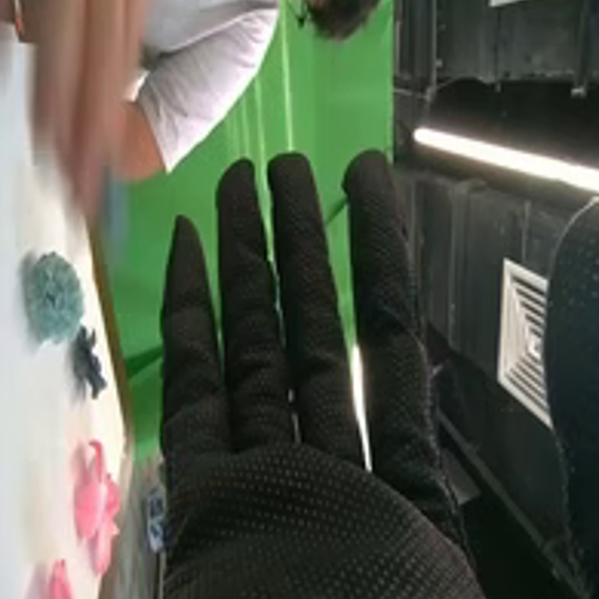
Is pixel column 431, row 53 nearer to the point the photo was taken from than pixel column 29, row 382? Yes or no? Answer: No
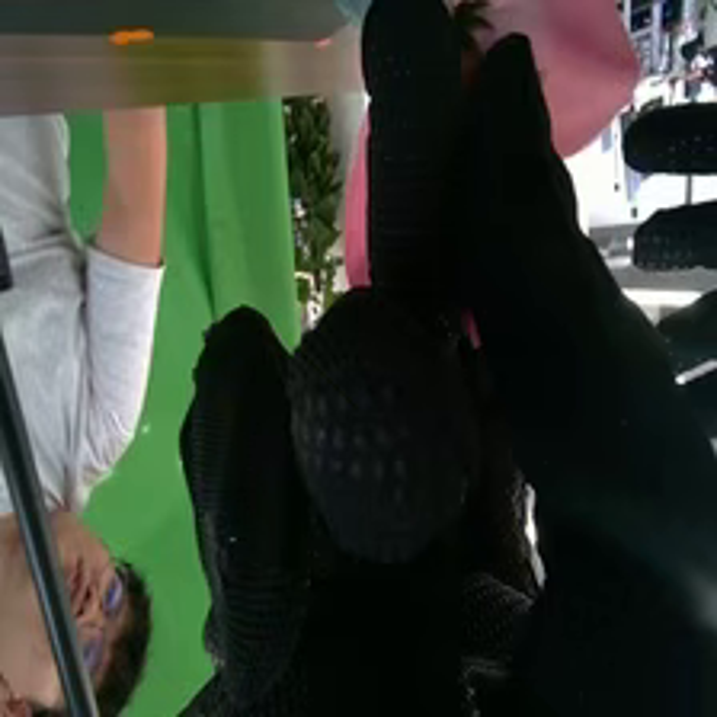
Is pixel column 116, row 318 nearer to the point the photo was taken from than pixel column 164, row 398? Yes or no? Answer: Yes
